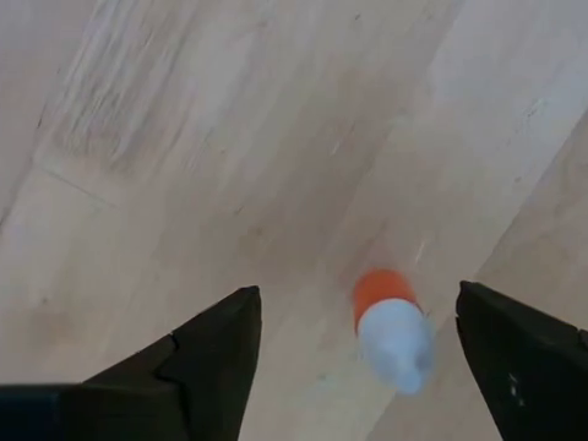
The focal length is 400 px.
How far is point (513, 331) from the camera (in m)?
0.078
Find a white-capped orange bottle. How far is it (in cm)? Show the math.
Location: (391, 320)
Edges: (360, 343), (426, 321)
Span in pixels = √((426 − 360)² + (343 − 321)²) = 70 px
True span ≈ 1.8 cm
Depth = focal length × true span ÷ span in pixels = 400 × 1.8 ÷ 70 = 10.3 cm
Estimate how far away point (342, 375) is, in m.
0.135
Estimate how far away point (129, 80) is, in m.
0.120
